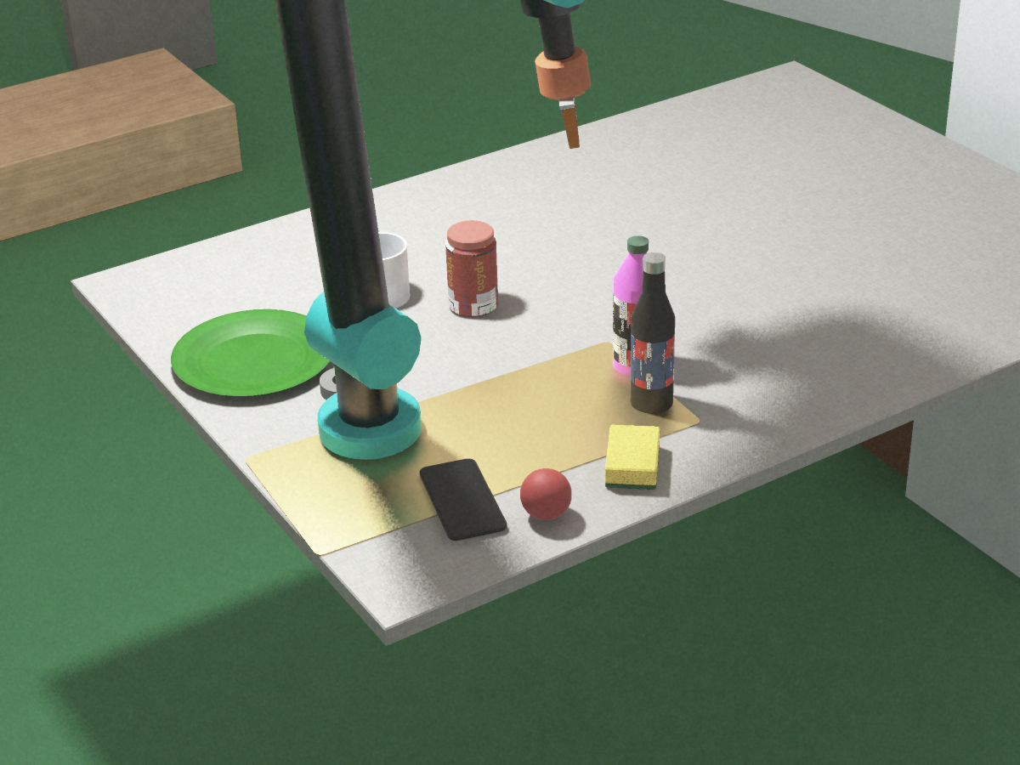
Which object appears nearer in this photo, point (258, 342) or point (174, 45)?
point (258, 342)

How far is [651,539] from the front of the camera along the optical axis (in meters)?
3.803

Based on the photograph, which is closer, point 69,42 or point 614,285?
point 614,285

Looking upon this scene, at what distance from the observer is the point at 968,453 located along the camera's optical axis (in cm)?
367.7

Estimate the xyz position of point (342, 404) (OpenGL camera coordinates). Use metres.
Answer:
(-0.225, -0.029, -2.504)

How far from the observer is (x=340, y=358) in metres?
2.434

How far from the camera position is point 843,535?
3.798 m

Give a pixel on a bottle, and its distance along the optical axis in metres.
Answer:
[653, 341], 2.517 metres

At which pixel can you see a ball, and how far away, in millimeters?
(546, 494), 2344 millimeters

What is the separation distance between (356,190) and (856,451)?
2.011 meters

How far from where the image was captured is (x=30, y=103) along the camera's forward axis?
518.3 centimetres

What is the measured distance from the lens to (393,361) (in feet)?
8.045

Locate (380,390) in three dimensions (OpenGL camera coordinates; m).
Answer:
(-0.173, -0.011, -2.483)

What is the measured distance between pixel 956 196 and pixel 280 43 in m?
3.391

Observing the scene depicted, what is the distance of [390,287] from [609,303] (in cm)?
33.5

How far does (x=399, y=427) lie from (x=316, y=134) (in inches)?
17.66

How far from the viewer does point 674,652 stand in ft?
11.520

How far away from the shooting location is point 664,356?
8.315 feet

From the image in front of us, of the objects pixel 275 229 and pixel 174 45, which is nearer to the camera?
pixel 275 229
